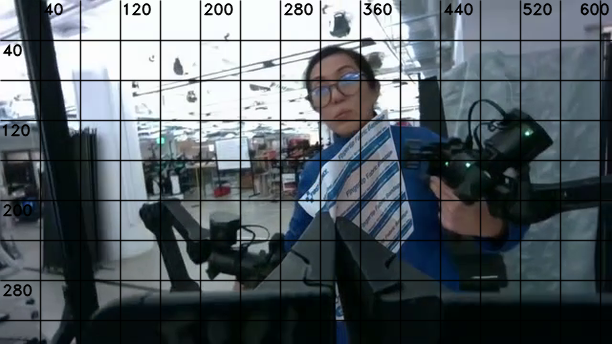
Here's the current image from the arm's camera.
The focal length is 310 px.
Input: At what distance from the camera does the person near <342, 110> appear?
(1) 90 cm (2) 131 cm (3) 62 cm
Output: (3) 62 cm
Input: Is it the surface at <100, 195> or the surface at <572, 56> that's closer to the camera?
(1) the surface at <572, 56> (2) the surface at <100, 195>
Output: (1) the surface at <572, 56>
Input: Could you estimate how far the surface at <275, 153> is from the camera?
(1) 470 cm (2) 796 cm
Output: (1) 470 cm
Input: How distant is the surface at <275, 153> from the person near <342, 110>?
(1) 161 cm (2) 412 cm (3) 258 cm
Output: (2) 412 cm
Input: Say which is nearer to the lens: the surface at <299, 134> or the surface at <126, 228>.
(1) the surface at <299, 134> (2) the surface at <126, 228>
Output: (2) the surface at <126, 228>
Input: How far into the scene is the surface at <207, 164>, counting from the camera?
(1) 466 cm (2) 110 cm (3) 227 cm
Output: (1) 466 cm
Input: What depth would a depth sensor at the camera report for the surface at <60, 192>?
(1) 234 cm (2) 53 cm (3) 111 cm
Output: (2) 53 cm
